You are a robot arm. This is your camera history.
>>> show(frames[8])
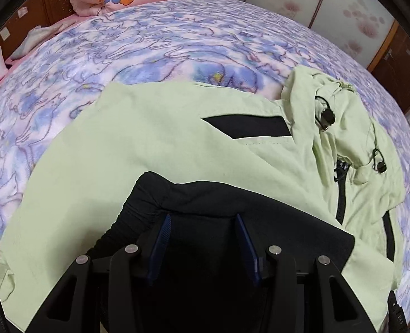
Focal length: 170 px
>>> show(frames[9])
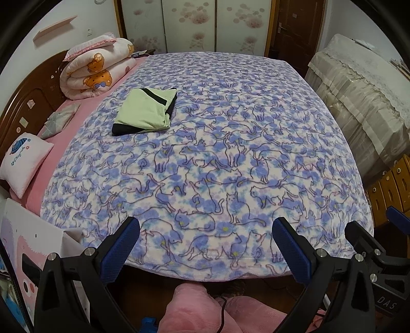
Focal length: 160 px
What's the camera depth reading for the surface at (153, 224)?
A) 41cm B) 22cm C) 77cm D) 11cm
A
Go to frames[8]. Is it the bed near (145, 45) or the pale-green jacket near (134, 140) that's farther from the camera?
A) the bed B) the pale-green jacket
A
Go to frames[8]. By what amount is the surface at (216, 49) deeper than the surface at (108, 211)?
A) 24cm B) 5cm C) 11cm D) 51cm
C
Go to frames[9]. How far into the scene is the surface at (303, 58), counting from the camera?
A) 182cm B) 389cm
A
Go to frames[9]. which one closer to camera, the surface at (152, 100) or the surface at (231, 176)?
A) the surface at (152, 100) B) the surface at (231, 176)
B
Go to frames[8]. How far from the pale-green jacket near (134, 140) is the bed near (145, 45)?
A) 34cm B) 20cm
B
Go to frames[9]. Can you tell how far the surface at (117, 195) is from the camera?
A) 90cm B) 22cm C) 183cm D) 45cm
D
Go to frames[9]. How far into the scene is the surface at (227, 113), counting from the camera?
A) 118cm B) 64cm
B
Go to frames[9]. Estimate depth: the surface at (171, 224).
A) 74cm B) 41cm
B
